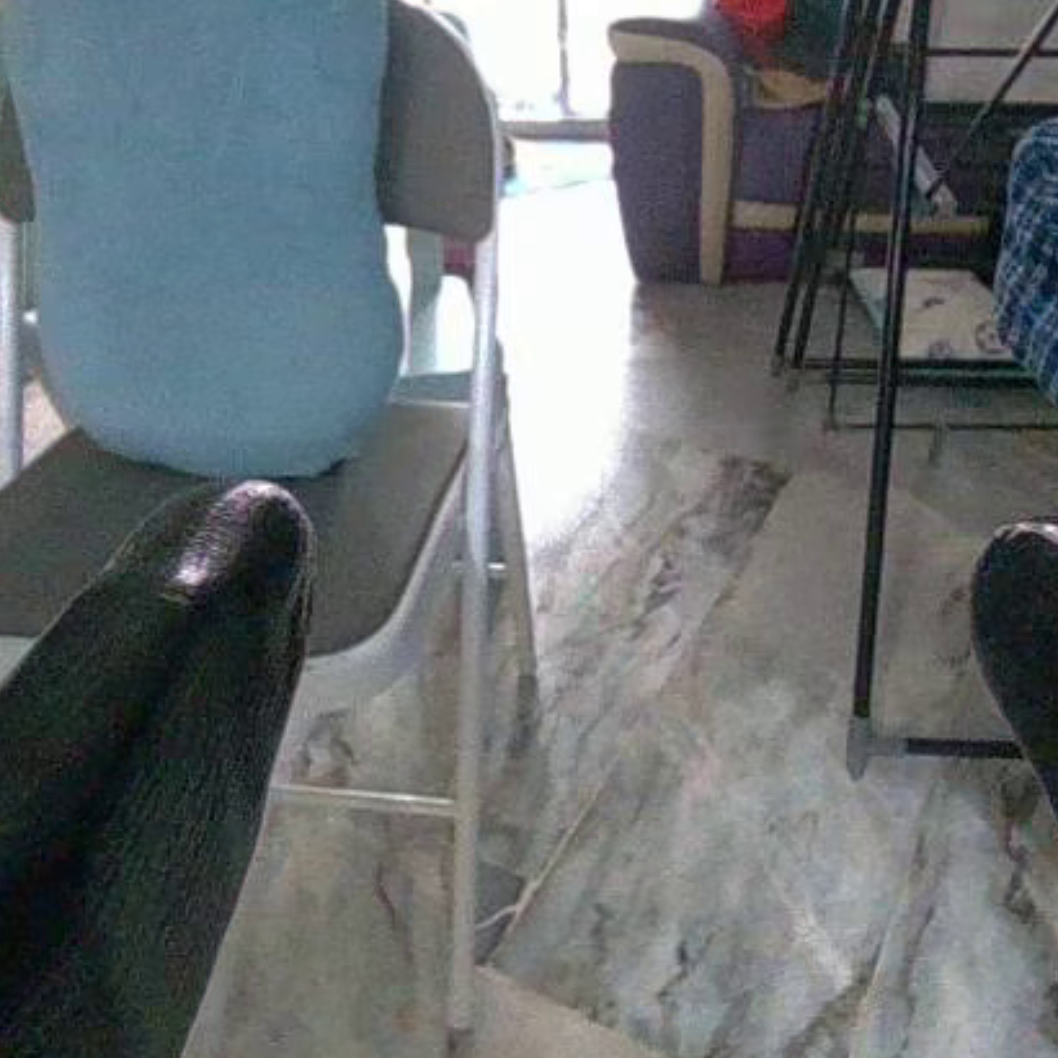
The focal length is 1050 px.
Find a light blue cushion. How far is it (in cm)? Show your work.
Pixel: (197, 27)
Opposite edges: (35, 180), (373, 164)
Size in pixels = √((373 − 35)² + (180 − 164)²) = 338 px
True size ≈ 25.3 cm
Distance = focal length × true size / size in pixels = 1050 × 25.3 / 338 = 78.6 cm
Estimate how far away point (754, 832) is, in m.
1.001
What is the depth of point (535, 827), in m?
1.008
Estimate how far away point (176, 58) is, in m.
0.744
